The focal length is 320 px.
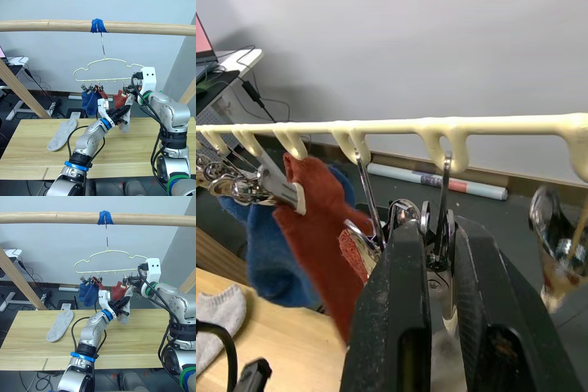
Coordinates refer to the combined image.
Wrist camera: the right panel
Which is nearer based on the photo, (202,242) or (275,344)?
(275,344)

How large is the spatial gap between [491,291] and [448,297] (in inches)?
1.59

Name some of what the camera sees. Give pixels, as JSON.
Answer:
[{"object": "hanger bar", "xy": [513, 126]}, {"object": "empty clip", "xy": [578, 246]}]

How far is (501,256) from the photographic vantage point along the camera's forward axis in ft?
0.246

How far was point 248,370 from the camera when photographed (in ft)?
0.537

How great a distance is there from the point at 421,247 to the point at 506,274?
21mm

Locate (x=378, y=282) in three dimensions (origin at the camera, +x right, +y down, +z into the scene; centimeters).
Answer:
(-0.3, 1.9, 7.0)

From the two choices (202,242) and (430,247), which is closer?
(430,247)

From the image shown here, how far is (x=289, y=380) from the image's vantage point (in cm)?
36.1

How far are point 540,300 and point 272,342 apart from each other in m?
0.397

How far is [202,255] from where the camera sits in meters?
0.596

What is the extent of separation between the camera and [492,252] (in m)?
0.076

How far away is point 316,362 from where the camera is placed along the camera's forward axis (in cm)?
36.6

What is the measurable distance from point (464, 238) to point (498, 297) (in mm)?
21

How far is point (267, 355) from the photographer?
0.381m

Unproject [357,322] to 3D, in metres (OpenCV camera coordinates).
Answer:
(-0.007, 0.025, 0.063)

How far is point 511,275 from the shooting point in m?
0.070
